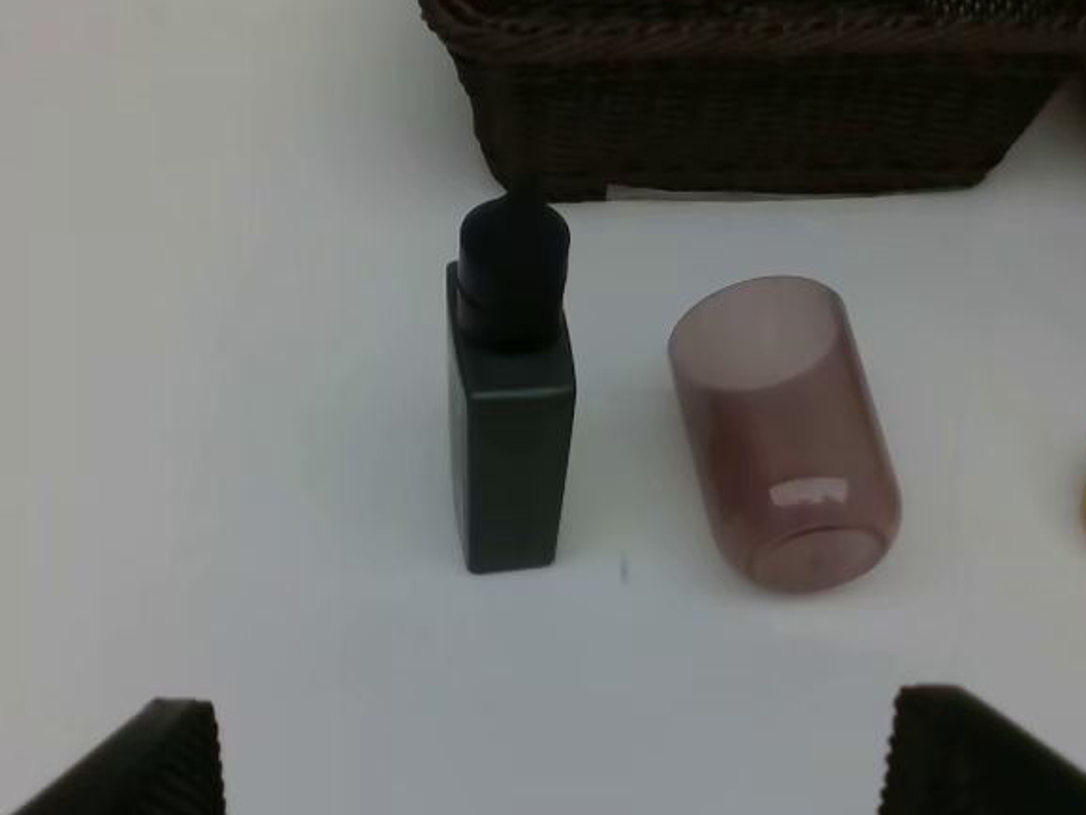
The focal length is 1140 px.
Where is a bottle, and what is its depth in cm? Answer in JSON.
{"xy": [505, 283], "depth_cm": 30.8}
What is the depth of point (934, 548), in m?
0.427
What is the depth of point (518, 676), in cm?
39.1
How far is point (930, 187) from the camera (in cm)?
53.8
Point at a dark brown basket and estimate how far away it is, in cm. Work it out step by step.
Position in the image: (655, 91)
Endpoints: (471, 96), (1047, 96)
Size in the image = 1047 − 471 = 576 px
True size ≈ 24.3 cm
Distance from the camera = focal length × true size / size in the image = 1140 × 24.3 / 576 = 48.1 cm
